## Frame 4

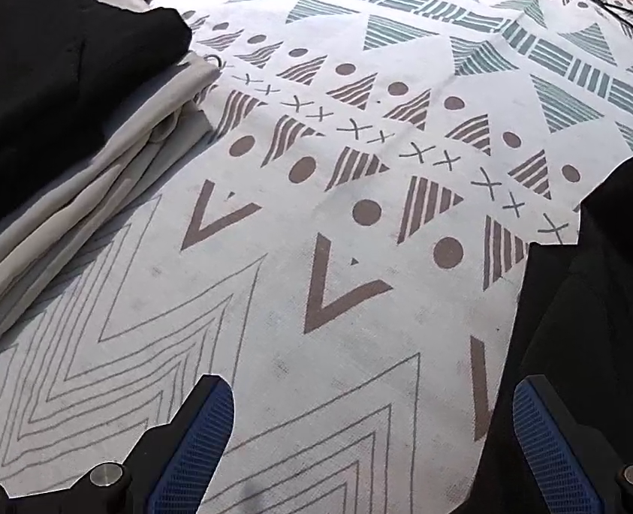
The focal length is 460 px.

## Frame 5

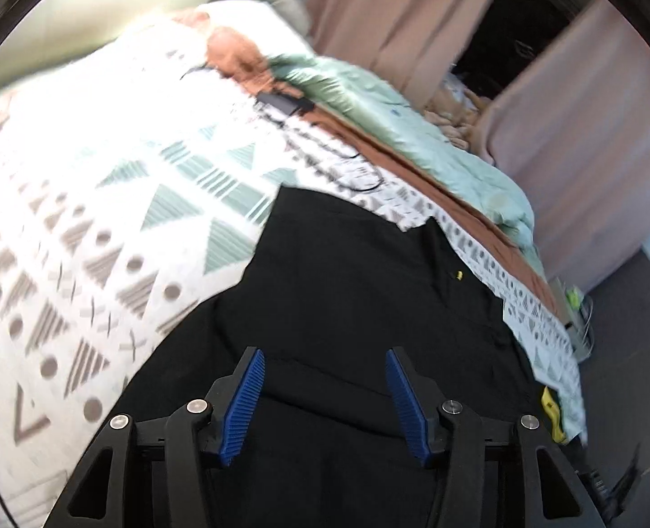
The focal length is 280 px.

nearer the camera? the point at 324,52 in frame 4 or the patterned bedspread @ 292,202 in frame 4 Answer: That's the patterned bedspread @ 292,202 in frame 4.
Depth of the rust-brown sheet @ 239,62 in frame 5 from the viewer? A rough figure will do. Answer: Depth: 0.55 meters.
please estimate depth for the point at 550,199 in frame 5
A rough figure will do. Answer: The point at 550,199 in frame 5 sits about 1.14 meters away.
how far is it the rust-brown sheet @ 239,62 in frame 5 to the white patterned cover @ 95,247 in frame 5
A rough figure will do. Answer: Best guess: 0.62 meters.
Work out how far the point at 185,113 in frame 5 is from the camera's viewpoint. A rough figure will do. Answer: Close to 0.37 meters.
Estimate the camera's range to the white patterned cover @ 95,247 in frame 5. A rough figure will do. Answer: The camera is 0.19 meters from the white patterned cover @ 95,247 in frame 5.
